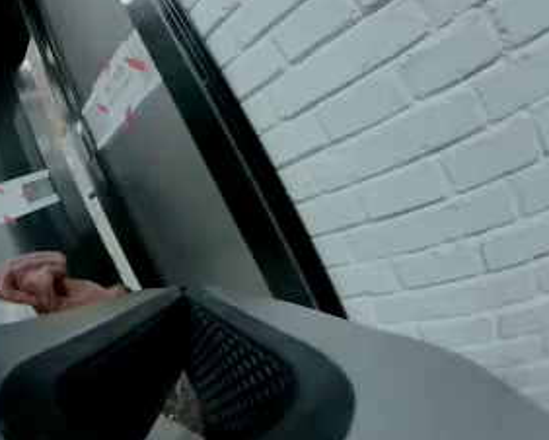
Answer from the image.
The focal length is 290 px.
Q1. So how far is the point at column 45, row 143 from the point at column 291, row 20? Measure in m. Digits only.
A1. 1.984

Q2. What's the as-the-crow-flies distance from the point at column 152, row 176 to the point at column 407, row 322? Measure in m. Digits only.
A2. 0.834

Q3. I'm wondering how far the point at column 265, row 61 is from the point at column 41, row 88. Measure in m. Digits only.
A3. 2.148

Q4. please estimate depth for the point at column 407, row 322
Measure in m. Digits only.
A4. 0.490

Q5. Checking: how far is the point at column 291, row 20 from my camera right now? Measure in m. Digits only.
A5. 0.353

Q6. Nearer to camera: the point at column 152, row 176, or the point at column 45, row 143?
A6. point at column 152, row 176

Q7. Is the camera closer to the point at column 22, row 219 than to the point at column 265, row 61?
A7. No

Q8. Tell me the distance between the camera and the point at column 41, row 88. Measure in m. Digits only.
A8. 1.554

